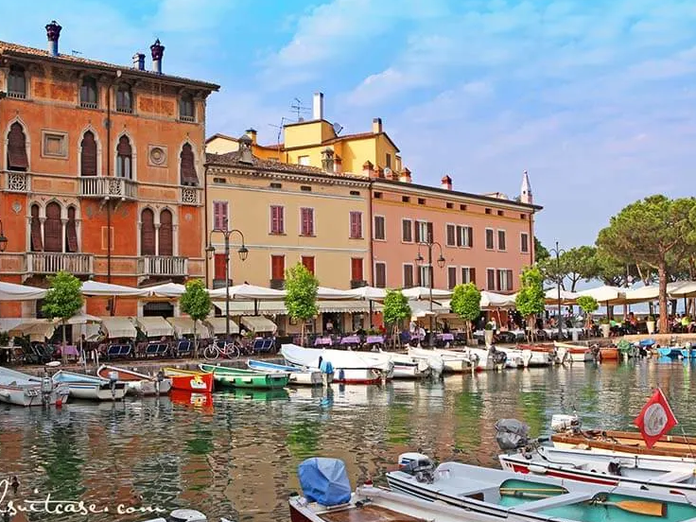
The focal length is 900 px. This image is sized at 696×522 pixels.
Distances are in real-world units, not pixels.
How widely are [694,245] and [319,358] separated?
3223cm

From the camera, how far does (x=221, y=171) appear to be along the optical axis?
45.2m

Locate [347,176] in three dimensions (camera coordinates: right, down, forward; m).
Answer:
(-0.03, -4.85, 51.45)

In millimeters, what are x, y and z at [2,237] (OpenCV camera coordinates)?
(-12025, -806, 31178)

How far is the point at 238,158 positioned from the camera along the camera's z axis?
154 ft

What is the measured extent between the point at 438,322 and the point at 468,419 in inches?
1196

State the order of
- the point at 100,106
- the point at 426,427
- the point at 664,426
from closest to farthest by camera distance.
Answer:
the point at 664,426, the point at 426,427, the point at 100,106

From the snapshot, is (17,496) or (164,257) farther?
(164,257)

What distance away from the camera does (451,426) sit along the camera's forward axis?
22.9 meters

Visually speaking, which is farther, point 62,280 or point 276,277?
point 276,277

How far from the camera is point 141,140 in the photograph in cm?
4252

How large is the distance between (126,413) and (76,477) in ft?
31.8

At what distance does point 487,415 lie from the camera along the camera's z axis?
82.4ft

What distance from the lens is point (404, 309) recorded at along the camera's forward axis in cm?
4544

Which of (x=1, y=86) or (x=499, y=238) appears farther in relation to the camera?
(x=499, y=238)

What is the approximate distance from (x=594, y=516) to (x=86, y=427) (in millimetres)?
15387

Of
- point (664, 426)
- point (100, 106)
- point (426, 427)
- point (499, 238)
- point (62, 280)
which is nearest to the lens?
point (664, 426)

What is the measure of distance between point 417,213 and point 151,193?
18493 millimetres

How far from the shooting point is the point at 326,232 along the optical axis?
5014cm

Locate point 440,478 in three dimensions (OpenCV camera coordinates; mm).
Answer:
(1258, 2962, 12299)

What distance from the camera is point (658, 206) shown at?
59.9m

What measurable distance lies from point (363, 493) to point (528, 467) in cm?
366

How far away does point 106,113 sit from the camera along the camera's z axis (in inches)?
1635
